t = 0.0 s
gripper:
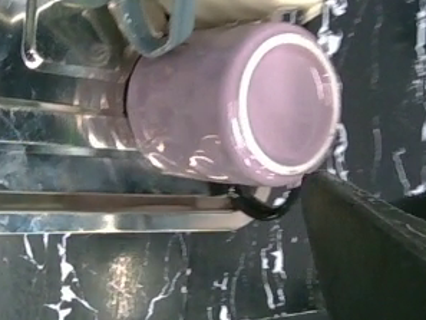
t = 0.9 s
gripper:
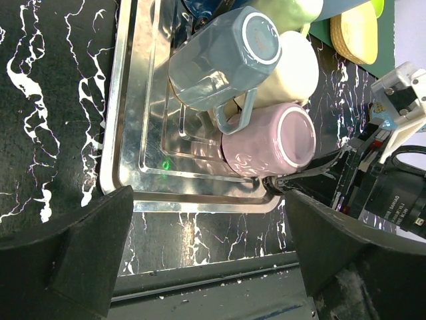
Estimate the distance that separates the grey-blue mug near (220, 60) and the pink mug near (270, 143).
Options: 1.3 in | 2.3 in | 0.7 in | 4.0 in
4.0 in
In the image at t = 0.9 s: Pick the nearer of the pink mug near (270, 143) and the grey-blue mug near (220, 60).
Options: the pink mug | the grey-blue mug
the grey-blue mug
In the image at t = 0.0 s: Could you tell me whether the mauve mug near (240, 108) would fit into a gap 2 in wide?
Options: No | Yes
No
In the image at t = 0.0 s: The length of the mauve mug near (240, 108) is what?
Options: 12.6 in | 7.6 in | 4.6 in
4.6 in
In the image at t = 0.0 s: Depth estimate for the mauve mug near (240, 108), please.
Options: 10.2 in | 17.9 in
10.2 in
